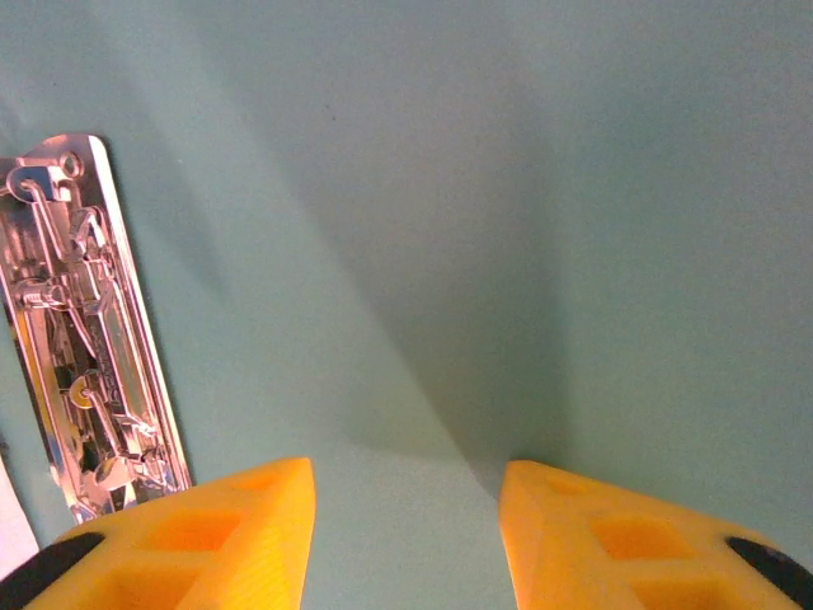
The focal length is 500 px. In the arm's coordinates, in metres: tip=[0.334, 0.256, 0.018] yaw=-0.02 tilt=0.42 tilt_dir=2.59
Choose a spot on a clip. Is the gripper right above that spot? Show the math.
Clip: at (81, 331)
Where the gripper would land: (415, 476)
Offset right in the image ≈ -0.084 m
Offset up in the image ≈ 0.020 m
Image right, in the arm's axes = (cos(yaw), sin(yaw)) = (cos(-0.02), sin(-0.02)) = (1.000, -0.020)
Image up, in the arm's axes = (-sin(yaw), cos(yaw)) = (0.020, 1.000)
Move = offset right · image right + offset up · image up = -0.084 · (1.000, -0.020) + 0.020 · (0.020, 1.000) = (-0.084, 0.022) m
Target = tip + move = (0.334, 0.256) + (-0.084, 0.022) = (0.250, 0.278) m
Length of the move = √((-0.084)² + 0.022²) = 0.087 m
Lined up (within 0.02 m)? 0.087 ≥ 0.02, so no
